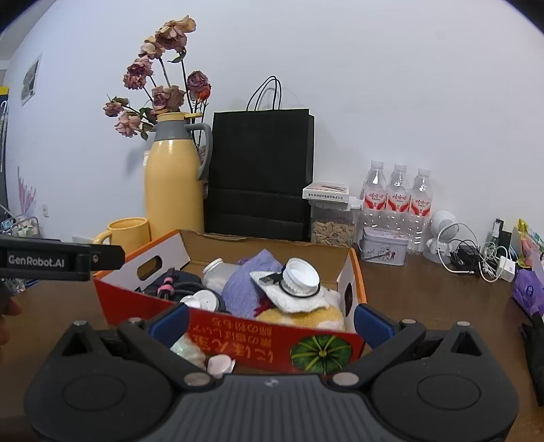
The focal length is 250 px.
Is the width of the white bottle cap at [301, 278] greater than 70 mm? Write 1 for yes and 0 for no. 0
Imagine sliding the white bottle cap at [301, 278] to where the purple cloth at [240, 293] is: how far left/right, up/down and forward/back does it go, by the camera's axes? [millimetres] Left: 73 mm, down: 30 mm and forward: 66 mm.
